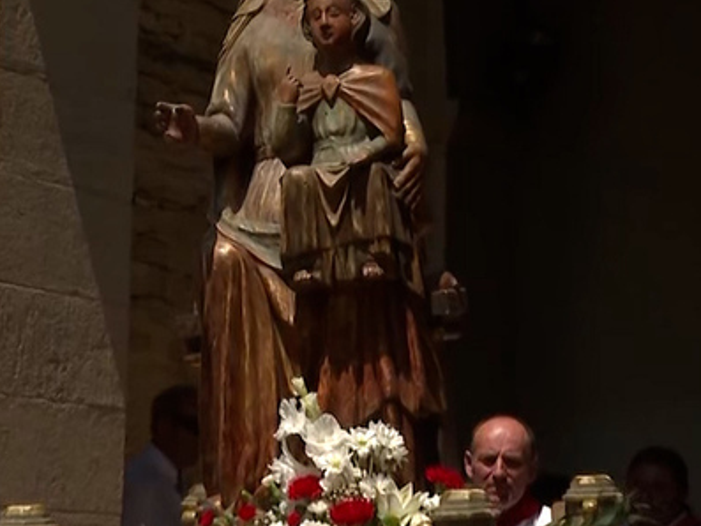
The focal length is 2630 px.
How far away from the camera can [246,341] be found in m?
6.37

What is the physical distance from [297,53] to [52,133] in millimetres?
1148

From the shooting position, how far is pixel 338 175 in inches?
247

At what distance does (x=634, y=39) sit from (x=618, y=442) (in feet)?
7.37

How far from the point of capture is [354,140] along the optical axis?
21.0 ft

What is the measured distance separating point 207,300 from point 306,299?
28 cm

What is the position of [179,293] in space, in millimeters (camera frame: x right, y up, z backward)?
(-697, -126, -10725)

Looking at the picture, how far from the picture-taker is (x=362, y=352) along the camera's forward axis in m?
6.29

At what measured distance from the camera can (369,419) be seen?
623cm

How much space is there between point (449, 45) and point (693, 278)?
1.84m

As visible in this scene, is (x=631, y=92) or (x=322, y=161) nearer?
(x=322, y=161)

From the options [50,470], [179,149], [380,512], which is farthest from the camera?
[179,149]

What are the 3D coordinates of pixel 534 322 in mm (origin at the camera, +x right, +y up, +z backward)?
(1028, -331, -14750)

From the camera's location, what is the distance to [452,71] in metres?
14.2

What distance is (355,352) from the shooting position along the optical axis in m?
6.29

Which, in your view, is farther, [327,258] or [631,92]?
[631,92]

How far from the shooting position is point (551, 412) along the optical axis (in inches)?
575

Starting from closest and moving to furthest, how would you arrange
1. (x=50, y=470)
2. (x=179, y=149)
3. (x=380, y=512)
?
(x=380, y=512) → (x=50, y=470) → (x=179, y=149)

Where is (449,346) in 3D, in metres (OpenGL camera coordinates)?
(0.53, -0.45, -14.12)

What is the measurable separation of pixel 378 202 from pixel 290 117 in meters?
0.36

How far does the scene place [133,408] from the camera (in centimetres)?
1024

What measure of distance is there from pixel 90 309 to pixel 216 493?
4.33 feet

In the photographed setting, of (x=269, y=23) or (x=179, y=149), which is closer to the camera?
(x=269, y=23)
